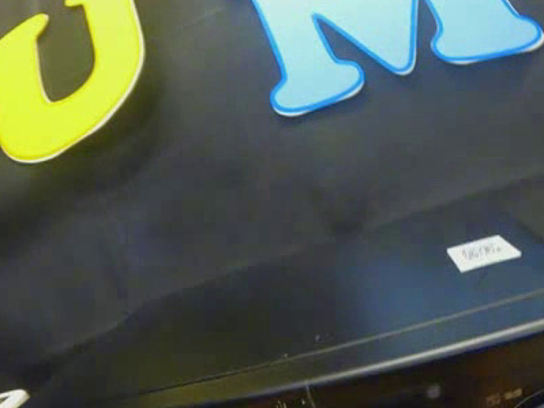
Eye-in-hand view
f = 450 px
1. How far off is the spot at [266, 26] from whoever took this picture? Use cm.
49.1
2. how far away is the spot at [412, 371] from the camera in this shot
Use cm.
11.1
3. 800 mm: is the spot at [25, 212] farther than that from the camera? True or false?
false
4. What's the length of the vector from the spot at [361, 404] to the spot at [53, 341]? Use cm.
61.1
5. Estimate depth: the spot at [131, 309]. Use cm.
54.2
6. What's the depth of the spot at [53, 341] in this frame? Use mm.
580
